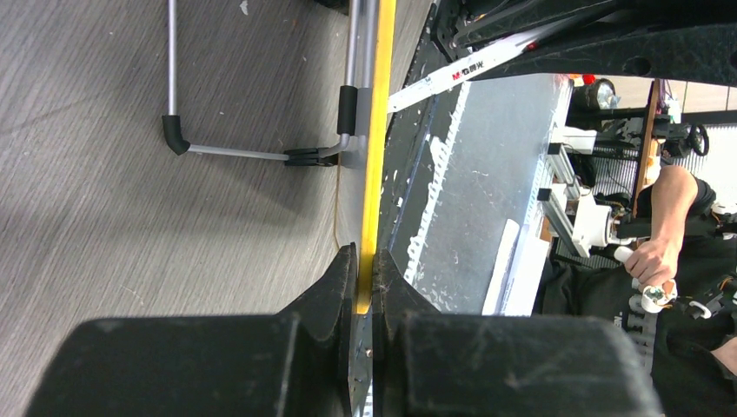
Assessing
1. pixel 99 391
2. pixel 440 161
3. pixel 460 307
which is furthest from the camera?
pixel 460 307

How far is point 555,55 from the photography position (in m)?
0.162

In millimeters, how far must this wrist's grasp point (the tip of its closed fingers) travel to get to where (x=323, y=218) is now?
216

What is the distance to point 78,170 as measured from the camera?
21.5 centimetres

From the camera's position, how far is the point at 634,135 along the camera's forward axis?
10.136ft

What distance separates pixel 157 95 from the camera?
9.55 inches

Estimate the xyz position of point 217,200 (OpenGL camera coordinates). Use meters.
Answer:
(-0.112, 0.008, -0.280)

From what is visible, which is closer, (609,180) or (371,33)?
(371,33)

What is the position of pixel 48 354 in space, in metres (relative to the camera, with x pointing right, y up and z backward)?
(-0.183, -0.082, -0.213)

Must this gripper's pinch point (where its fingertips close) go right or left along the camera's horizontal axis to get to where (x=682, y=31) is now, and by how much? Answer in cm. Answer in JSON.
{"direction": "right", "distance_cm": 11.0}

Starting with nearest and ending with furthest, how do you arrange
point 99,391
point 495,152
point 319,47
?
point 99,391 < point 319,47 < point 495,152

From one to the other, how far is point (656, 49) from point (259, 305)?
0.302 metres

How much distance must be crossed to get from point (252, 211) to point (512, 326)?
28.9cm

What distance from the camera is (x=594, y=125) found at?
3.181 m

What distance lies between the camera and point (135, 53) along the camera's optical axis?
0.756ft

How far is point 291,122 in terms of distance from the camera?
1.060ft

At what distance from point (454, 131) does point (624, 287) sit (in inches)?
30.56

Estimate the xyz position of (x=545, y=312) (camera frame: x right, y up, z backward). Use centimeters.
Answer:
(49.5, -28.4, -104.3)

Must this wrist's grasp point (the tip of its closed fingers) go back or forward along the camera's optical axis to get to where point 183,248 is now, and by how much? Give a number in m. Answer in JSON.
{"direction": "forward", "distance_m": 0.115}

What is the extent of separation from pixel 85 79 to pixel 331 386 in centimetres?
24.4

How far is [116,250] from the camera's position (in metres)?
0.233

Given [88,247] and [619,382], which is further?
[88,247]

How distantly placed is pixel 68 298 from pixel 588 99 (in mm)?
3439

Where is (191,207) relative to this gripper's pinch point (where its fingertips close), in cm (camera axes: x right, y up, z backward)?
(-12.3, 2.0, -11.6)

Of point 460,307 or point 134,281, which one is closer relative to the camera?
point 134,281

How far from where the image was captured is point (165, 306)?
0.849 ft

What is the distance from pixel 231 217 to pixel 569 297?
1.061 m
